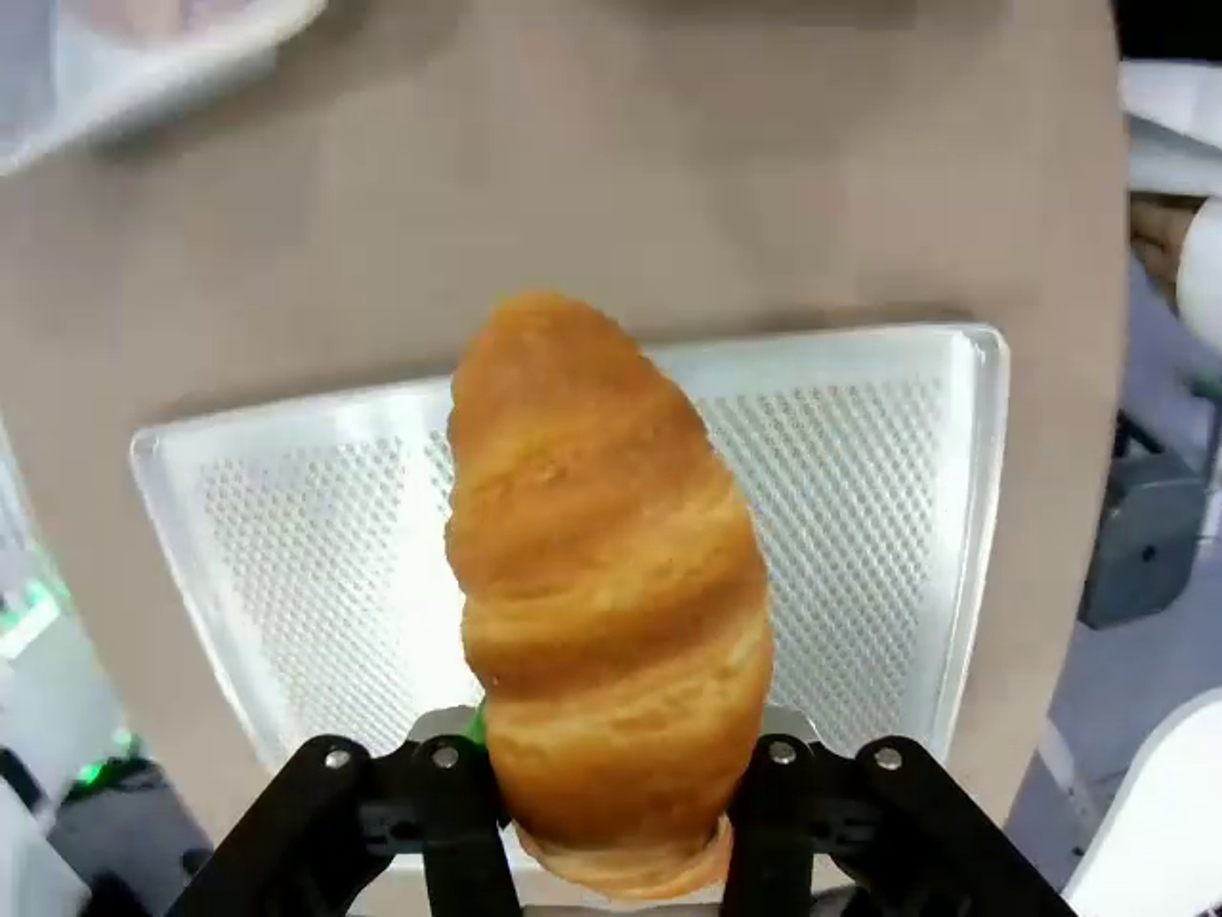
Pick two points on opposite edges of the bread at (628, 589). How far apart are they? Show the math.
Physical span ≈ 4.6 cm
Edge pixels: (463, 619), (764, 566)
Span in the image = sqrt((764 - 463)^2 + (619 - 566)^2) = 306 px
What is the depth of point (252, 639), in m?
0.331
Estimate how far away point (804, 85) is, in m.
0.235
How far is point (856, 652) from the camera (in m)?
0.340
